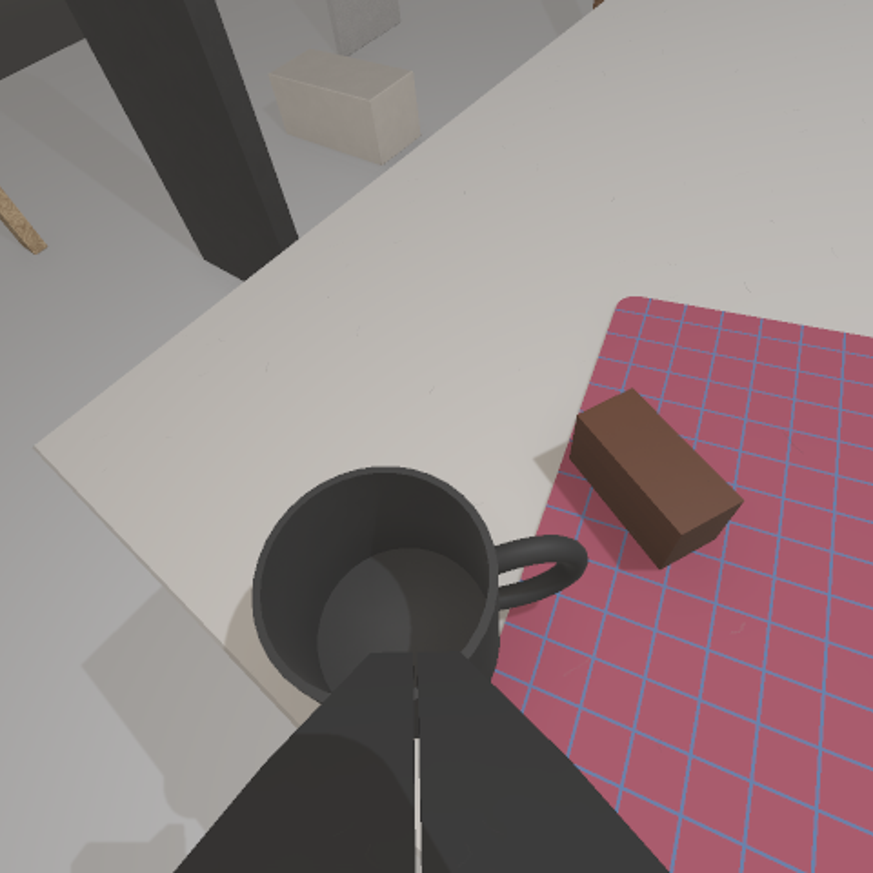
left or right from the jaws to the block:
right
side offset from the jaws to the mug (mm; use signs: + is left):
10
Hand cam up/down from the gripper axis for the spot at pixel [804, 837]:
down
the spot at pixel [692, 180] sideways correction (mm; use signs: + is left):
-209
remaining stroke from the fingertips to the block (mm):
138
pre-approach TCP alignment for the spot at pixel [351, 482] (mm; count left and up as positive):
24, 1
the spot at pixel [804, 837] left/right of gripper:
right
